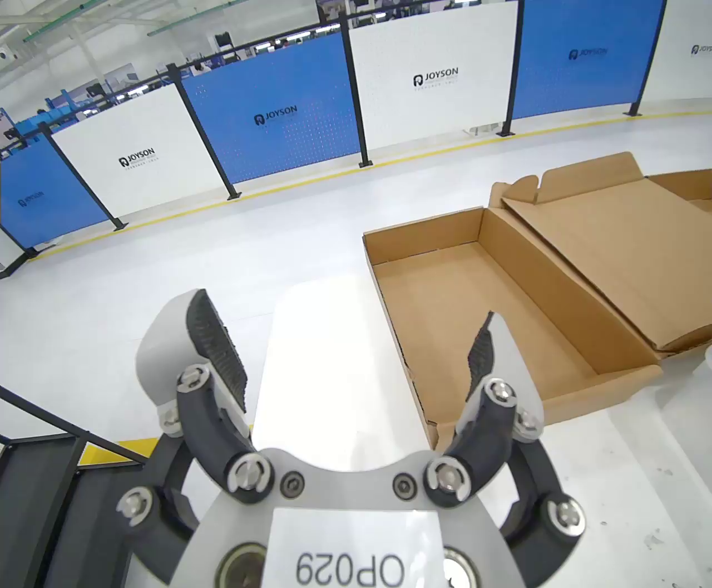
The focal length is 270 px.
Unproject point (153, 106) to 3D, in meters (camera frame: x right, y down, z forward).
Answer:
(-1.710, -1.709, 2.233)

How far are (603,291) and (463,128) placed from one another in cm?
304.9

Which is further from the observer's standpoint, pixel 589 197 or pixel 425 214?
pixel 425 214

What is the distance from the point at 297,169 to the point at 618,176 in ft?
9.305

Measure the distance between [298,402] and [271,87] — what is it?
2829mm

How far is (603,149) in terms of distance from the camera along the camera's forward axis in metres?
2.051

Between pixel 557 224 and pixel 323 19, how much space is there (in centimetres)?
286.7

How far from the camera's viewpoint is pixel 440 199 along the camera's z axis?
77.50 inches

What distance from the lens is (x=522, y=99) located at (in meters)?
2.420

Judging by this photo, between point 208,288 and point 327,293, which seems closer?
point 327,293

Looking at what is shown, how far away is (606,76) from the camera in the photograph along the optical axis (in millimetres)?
2265

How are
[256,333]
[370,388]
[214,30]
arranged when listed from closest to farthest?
[370,388], [256,333], [214,30]

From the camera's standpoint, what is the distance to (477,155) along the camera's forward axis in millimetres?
2398

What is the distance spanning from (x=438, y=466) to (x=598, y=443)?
0.298 meters

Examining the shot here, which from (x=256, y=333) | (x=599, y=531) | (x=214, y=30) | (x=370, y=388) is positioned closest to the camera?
(x=599, y=531)

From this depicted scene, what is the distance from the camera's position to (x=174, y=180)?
8.789ft

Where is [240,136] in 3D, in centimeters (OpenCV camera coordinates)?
(-100.4, -155.3, 250.1)

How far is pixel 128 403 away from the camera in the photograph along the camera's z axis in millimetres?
1252

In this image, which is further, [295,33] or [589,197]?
[295,33]

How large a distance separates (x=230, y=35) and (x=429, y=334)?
404.2 cm

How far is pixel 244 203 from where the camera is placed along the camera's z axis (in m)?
2.610

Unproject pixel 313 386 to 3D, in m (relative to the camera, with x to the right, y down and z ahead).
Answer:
(-0.041, 0.113, 0.344)

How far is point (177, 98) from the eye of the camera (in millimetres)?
2229
